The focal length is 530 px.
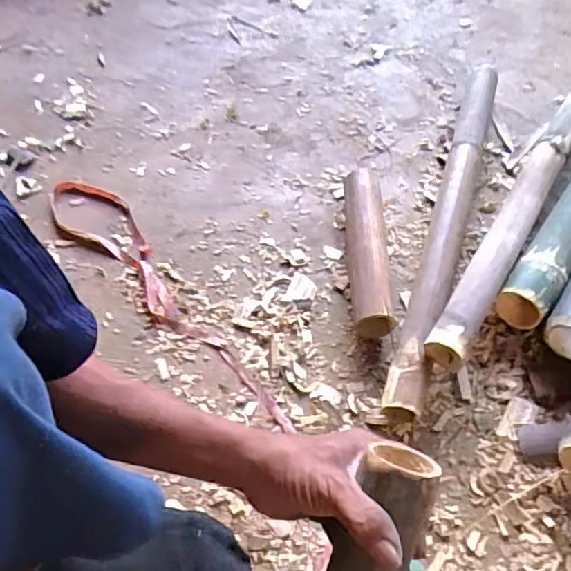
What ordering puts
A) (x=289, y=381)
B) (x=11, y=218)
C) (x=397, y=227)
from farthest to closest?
(x=397, y=227), (x=289, y=381), (x=11, y=218)

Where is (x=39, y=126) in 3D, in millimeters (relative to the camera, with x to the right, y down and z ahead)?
(-379, -244, 852)

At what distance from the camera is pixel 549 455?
0.572m

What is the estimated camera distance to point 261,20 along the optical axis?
39.53 inches

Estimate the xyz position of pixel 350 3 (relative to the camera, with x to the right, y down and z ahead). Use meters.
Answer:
(0.128, -0.545, 1.051)

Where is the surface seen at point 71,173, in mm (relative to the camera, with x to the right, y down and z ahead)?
(-312, -163, 801)

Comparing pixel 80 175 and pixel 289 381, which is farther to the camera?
pixel 80 175

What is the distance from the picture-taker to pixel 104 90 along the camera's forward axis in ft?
2.952

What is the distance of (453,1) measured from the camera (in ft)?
3.519

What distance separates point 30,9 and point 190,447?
37.79 inches

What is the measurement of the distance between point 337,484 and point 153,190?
0.544 m

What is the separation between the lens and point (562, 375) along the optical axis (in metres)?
0.611

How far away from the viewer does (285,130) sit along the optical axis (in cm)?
86.3

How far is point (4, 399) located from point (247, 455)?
243 millimetres

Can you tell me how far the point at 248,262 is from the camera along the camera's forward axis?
2.378ft

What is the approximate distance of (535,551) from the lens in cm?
52.8

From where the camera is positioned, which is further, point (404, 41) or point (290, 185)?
point (404, 41)

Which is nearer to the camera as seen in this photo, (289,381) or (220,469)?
(220,469)

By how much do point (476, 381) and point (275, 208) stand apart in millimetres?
361

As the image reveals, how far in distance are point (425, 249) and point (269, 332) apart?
9.30 inches

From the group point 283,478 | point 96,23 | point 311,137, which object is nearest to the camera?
point 283,478

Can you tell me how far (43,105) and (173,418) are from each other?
0.687 meters

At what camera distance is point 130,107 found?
0.890 m
